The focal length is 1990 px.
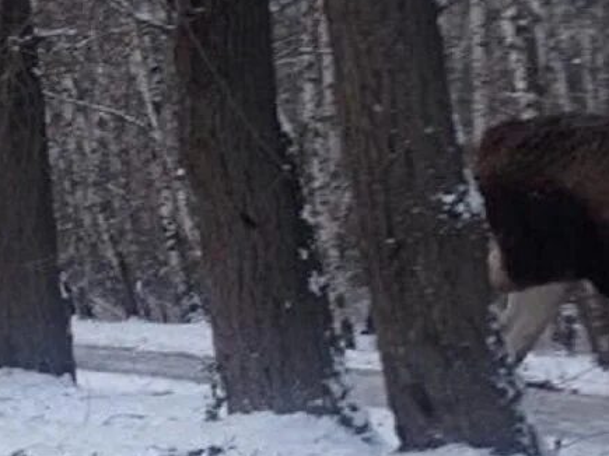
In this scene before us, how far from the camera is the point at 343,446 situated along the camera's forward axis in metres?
11.2

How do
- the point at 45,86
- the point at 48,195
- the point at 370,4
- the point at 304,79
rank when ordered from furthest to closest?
the point at 304,79
the point at 45,86
the point at 48,195
the point at 370,4

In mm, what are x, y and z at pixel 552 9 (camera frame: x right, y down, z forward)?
(2469, -2183, 19829)

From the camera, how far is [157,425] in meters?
12.9

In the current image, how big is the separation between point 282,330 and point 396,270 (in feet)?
6.17

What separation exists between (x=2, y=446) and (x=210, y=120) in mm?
2463

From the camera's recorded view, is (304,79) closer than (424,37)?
No

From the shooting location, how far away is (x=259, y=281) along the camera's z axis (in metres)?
12.3

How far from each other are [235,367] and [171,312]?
3219cm

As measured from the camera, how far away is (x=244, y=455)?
35.8ft

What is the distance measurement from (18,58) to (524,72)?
6613 millimetres

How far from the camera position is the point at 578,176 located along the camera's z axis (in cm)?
1117

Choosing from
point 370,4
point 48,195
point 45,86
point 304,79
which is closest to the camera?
point 370,4

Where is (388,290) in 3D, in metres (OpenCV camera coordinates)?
(0.45, 0.33, 10.60)

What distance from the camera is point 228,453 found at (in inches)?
432

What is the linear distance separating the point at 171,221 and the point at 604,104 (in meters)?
16.8

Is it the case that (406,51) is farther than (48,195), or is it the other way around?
(48,195)

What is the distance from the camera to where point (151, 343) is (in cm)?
3215

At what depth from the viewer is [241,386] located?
12412mm

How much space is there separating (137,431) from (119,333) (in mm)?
22877

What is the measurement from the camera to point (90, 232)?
45.6 meters

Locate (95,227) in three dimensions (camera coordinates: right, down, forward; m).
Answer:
(-4.73, -0.02, 45.10)

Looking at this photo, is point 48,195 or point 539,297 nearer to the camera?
point 539,297
